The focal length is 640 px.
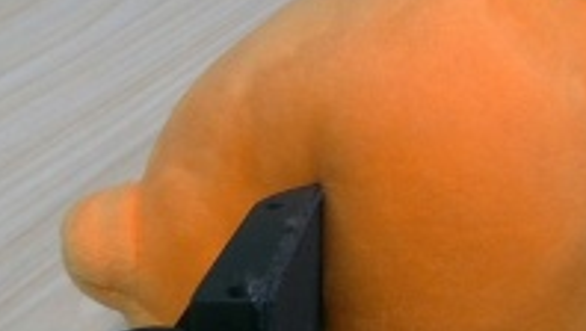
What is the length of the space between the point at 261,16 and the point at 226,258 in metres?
0.228

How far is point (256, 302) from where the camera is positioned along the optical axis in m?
0.067

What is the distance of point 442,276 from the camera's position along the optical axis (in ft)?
0.278

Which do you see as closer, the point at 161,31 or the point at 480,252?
the point at 480,252

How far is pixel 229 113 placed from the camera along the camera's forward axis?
0.362ft

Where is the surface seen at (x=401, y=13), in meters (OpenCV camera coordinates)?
(0.016, -0.023, 0.095)

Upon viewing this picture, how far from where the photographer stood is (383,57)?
0.305 ft

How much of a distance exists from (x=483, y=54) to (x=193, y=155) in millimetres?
54

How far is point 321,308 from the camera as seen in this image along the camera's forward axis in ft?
0.306

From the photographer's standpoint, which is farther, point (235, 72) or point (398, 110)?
point (235, 72)

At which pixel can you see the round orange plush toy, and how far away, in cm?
(489,178), 8.3 cm

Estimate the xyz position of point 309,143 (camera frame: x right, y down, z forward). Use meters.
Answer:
(0.003, -0.003, 0.098)

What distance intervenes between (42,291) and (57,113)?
83 millimetres

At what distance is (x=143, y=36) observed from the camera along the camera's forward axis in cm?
29.1

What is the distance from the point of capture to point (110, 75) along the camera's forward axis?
27.4 centimetres

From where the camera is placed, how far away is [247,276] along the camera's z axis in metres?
0.073

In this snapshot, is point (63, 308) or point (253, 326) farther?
point (63, 308)
